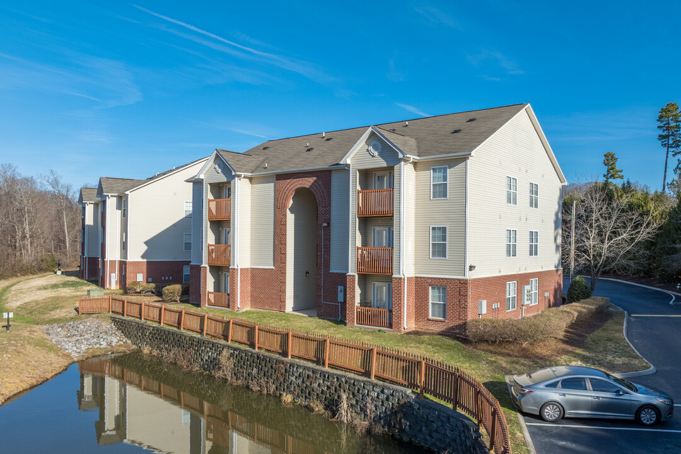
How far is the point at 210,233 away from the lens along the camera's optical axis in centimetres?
3125

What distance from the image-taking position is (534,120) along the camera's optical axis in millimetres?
28656

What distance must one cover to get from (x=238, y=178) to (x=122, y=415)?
601 inches

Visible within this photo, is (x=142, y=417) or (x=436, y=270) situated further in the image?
(x=436, y=270)

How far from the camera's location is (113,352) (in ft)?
87.8

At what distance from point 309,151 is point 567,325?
1824 centimetres

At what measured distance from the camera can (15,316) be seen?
107 ft

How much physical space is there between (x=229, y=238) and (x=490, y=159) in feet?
55.7

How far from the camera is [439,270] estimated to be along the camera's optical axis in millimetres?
23047

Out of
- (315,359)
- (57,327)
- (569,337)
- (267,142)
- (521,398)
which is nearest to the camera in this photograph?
(521,398)

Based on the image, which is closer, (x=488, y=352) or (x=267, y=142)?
(x=488, y=352)

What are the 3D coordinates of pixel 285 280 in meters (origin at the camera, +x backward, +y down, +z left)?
(-28.77, 3.25, 3.32)

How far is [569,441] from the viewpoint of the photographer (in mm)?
11883

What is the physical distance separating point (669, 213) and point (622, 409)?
41.9 m

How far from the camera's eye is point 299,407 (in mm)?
17781

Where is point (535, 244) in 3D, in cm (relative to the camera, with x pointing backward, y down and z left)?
(-2934, 112, -1209)

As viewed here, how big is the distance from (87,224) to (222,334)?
3564cm

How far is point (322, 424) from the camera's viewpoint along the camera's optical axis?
16.4 metres

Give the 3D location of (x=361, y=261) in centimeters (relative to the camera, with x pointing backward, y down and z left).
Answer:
(-2409, 175, -108)

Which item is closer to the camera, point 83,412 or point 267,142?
point 83,412

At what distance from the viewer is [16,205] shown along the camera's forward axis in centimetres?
7069

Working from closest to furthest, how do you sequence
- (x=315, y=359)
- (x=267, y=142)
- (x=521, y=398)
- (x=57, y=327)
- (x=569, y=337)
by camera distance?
(x=521, y=398) → (x=315, y=359) → (x=569, y=337) → (x=57, y=327) → (x=267, y=142)

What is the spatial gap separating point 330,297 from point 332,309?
2.12 ft
